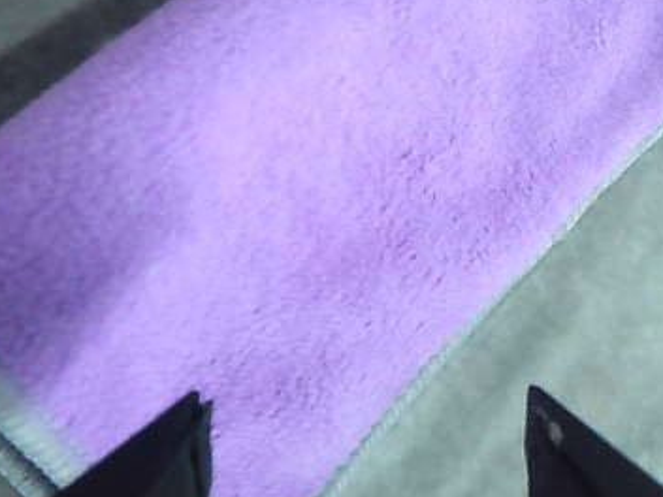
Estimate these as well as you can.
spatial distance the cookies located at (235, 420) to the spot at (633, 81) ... No cookies visible.
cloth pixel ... (360, 140)
